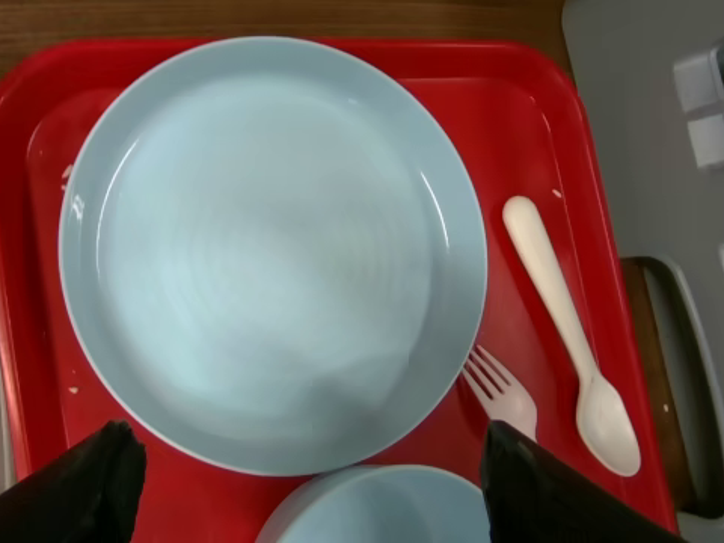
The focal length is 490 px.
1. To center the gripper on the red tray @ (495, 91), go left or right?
Right.
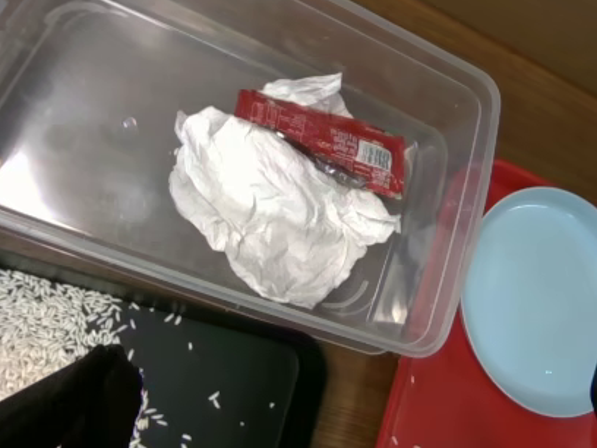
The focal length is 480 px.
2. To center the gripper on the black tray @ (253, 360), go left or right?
Left.
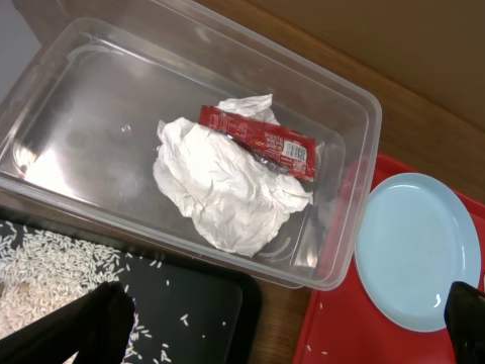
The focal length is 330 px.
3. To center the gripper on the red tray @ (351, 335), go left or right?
Right.
